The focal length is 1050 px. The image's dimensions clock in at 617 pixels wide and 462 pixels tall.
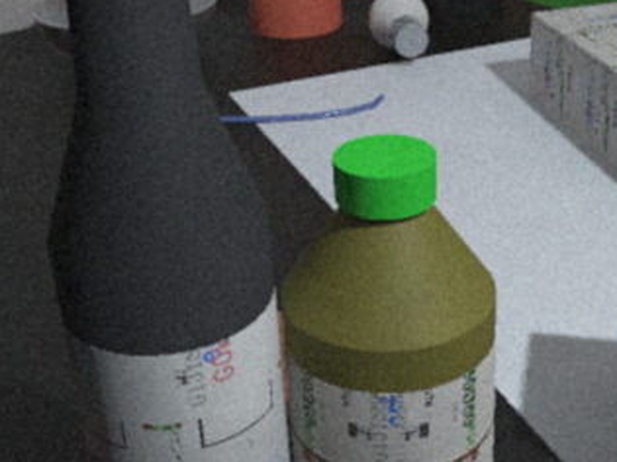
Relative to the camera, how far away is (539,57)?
0.694 m

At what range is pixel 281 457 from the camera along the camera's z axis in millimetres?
317

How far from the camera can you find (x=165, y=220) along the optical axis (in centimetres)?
26.2

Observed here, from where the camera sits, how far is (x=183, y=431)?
287 millimetres

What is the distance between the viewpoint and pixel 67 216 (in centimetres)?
27.0

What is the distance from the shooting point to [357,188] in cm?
29.0

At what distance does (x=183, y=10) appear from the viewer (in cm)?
25.6

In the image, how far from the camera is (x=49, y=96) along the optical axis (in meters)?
0.771

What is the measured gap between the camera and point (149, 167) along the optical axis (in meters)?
0.259
